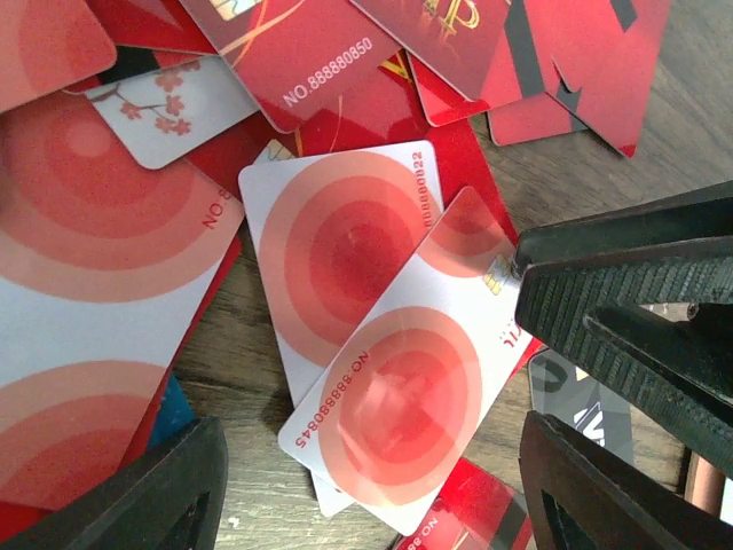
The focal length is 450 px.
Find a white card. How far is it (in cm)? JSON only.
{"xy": [166, 111], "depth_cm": 8.6}
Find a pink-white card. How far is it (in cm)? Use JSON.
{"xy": [385, 424], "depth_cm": 11.8}
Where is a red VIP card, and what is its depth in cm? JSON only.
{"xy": [296, 52], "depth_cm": 9.4}
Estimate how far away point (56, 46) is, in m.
0.074
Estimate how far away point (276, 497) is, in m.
0.107
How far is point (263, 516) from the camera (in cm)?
10.6
